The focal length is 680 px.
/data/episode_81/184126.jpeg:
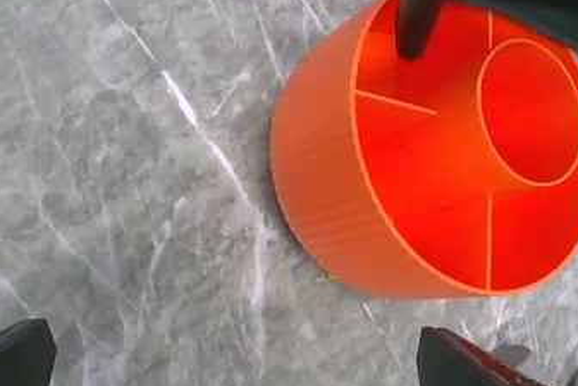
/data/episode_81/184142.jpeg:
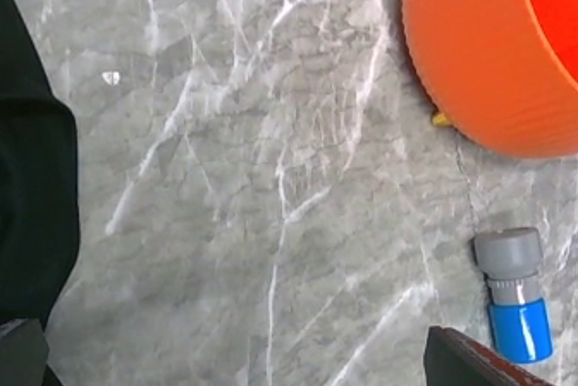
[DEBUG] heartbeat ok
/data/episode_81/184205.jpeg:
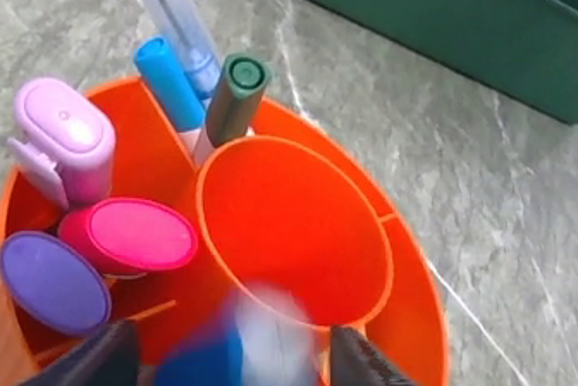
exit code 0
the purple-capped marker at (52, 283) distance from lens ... 14.4 centimeters.
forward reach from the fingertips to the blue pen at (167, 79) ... 9.1 centimeters.
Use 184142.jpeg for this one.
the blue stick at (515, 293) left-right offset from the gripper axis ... Right: 13.4 centimeters.
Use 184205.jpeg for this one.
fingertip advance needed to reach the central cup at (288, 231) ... 5.7 centimeters.
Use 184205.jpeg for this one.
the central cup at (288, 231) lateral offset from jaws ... Right: 1.4 centimeters.
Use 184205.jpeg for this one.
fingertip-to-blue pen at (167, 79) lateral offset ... Left: 2.3 centimeters.
